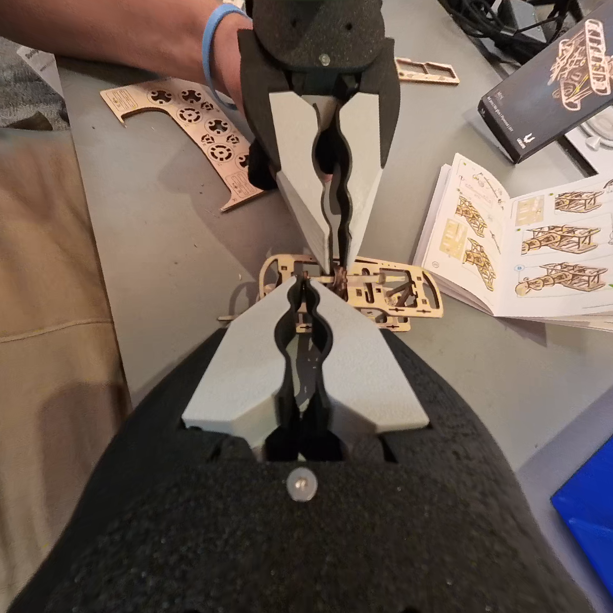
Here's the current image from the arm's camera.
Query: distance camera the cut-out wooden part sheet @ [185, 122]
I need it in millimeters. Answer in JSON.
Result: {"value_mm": 248}
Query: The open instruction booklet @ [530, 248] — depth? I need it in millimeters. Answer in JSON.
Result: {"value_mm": 257}
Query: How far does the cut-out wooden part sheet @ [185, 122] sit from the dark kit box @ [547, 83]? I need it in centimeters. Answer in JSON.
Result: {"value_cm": 40.3}
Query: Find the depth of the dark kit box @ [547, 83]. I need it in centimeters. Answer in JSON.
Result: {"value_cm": 29.5}
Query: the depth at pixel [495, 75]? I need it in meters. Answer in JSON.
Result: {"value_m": 0.402}
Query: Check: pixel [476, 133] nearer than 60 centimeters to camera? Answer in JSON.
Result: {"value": true}
